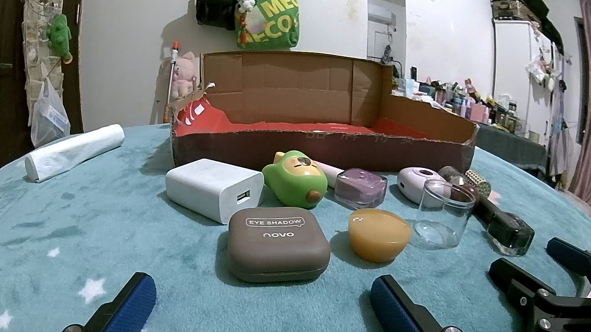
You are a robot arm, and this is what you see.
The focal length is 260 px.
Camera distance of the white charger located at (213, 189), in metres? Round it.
Approximately 0.15m.
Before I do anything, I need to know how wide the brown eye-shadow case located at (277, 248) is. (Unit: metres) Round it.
The brown eye-shadow case located at (277, 248): about 0.05m.
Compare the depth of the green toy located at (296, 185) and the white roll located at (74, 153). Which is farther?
The white roll lies farther out.
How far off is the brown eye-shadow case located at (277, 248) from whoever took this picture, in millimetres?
Somewhere near 113mm.
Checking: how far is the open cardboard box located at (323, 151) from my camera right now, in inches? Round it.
Around 9in.
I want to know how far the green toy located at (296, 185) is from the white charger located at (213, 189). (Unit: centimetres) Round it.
About 5cm, straight-line.
